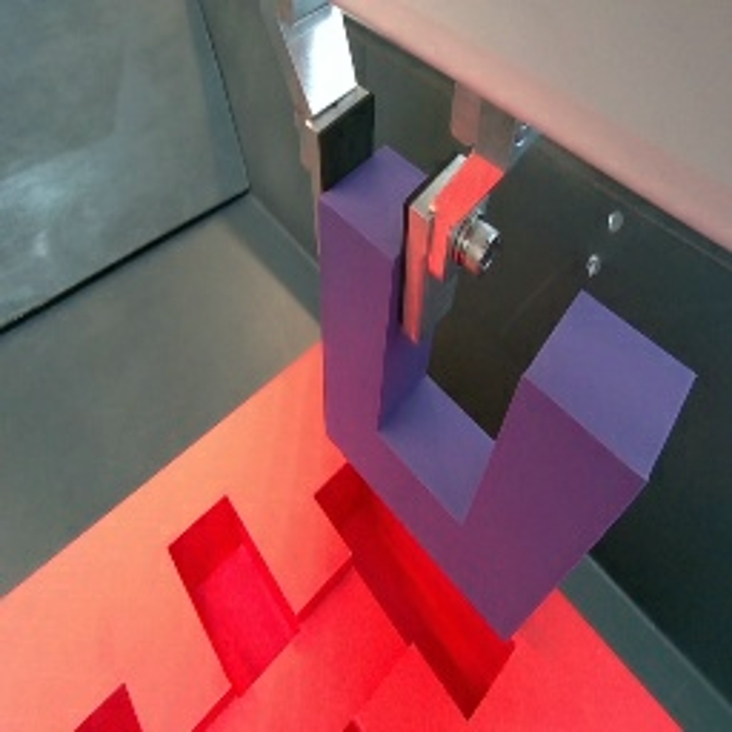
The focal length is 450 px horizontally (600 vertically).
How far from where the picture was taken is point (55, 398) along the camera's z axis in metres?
0.329

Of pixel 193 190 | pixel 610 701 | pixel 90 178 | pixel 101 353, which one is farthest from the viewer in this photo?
pixel 193 190

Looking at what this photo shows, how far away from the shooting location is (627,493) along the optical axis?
0.325ft

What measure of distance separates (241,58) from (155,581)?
0.358 meters

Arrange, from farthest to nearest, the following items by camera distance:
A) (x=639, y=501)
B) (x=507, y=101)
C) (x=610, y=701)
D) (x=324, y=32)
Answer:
1. (x=639, y=501)
2. (x=610, y=701)
3. (x=324, y=32)
4. (x=507, y=101)

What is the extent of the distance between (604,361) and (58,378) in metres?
0.369

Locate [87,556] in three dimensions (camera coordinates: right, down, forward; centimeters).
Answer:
(-13.1, 6.9, 21.4)

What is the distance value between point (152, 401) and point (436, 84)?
0.841 ft

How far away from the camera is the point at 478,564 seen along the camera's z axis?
0.529ft

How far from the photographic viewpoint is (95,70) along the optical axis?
40.1 cm

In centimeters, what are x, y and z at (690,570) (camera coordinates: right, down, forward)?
(17.5, 8.1, 23.2)

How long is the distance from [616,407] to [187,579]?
0.723 ft

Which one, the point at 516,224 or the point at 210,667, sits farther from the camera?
the point at 516,224

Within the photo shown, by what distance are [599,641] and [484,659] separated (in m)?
0.058

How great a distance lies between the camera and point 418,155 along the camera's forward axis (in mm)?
305

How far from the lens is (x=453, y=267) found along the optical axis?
0.402ft

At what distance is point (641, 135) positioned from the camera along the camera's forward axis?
0.060 metres

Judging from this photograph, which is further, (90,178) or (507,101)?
(90,178)

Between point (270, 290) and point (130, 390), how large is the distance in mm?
127

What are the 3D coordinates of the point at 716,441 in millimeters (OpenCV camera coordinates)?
(172, 27, 212)

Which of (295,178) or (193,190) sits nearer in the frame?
(295,178)

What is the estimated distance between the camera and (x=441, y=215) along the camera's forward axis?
0.367ft

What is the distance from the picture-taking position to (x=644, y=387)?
10.7cm
